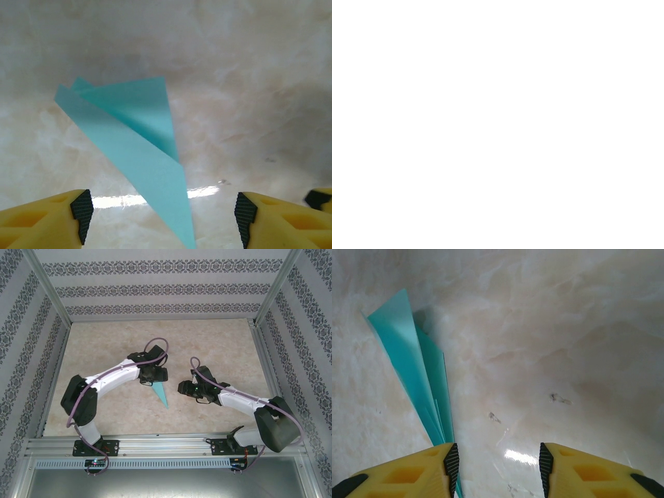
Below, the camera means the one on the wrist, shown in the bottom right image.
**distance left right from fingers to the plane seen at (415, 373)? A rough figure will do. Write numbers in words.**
eight centimetres to the left

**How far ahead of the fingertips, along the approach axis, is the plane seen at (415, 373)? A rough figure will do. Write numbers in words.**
ten centimetres

